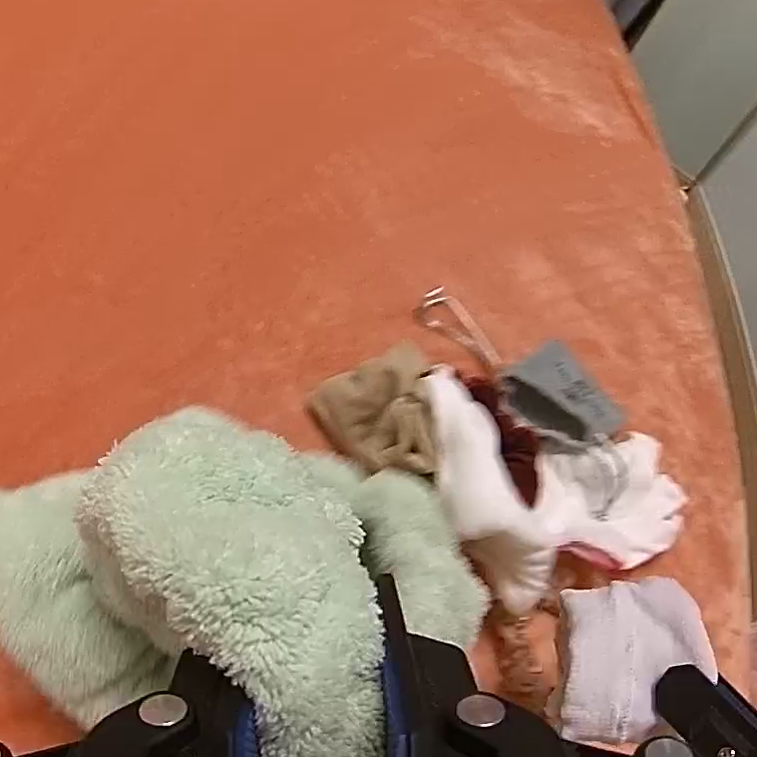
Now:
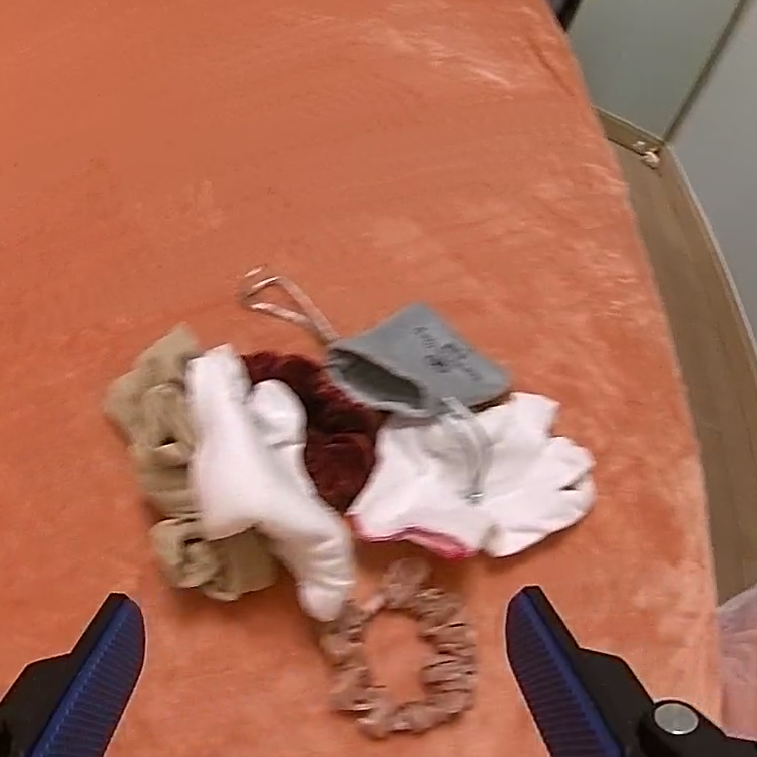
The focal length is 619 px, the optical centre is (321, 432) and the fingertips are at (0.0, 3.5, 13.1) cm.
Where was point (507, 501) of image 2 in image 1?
[627, 524]
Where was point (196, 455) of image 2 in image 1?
[440, 466]
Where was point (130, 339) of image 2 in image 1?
[322, 338]
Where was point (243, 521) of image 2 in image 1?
[491, 530]
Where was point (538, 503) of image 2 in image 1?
[650, 529]
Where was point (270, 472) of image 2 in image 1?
[507, 488]
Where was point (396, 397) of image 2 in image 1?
[557, 427]
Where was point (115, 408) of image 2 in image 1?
[323, 405]
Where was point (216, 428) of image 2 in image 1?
[462, 445]
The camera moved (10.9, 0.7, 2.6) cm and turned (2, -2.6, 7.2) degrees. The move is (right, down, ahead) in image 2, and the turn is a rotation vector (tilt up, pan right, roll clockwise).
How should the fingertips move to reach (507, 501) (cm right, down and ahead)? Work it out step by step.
In image 1: (627, 524)
Lens distortion: too large to triangulate
Depth by eye ~ 29.0 cm
Right of the camera ~ 9.1 cm
Down from the camera ~ 3.4 cm
From the fingertips = (right, down, depth) - fingertips = (9.1, 3.4, 29.0) - (0.0, 3.5, 13.1) = (9.1, -0.1, 15.9) cm
If I closed now, would that point be between the fingertips? no
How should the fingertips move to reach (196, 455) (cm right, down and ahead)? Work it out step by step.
In image 1: (440, 466)
Lens distortion: small
Without the rotation = (440, 466) rotated by (-2, 2.6, -7.2) degrees = (474, 471)
Parallax in x = 474 - 196 = 278 px
Pixels from centre = 474 - 321 = 153 px
Depth = (focal length * move right - pixels from centre * move ahead) / parallax = (619 * 10.9 - 153 * 2.6) / 278 = (6747.1 - 397.8) / 278 = 6349.3 / 278 = 22.8 cm
Right of the camera = (x - centre x) * depth / focal length = (196 - 321) * 22.8 / 619 = -4.6 cm
Down from the camera = (y - centre y) * depth / focal length = (455 - 432) * 22.8 / 619 = 0.8 cm
From the fingertips = (right, down, depth) - fingertips = (-4.6, 0.8, 22.8) - (0.0, 3.5, 13.1) = (-4.6, -2.7, 9.7) cm
If I closed now, would that point be between the fingertips? no
